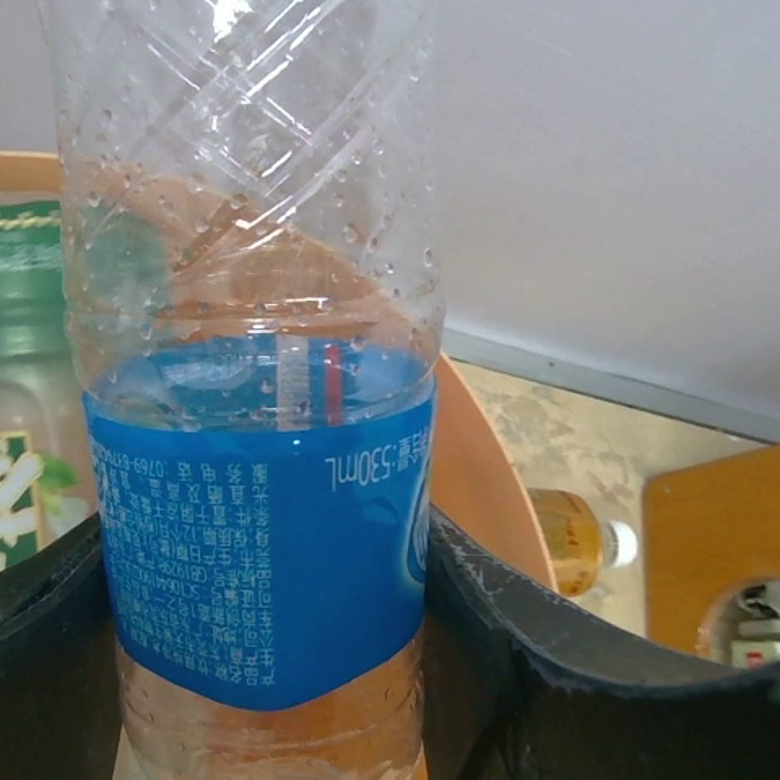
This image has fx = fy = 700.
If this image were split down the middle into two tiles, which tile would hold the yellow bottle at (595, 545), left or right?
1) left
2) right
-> 2)
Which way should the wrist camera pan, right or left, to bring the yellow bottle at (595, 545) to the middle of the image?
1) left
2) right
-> 2)
